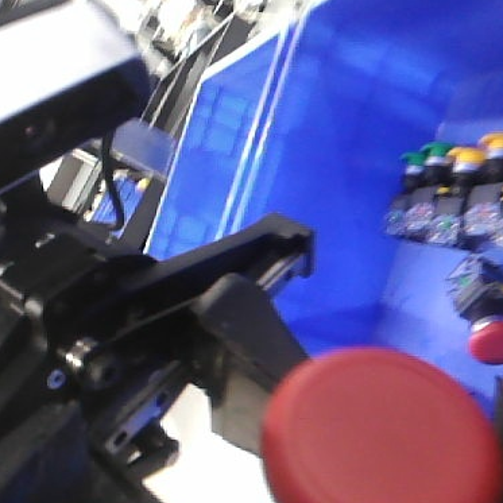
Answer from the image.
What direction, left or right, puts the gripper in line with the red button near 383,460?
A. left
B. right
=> B.
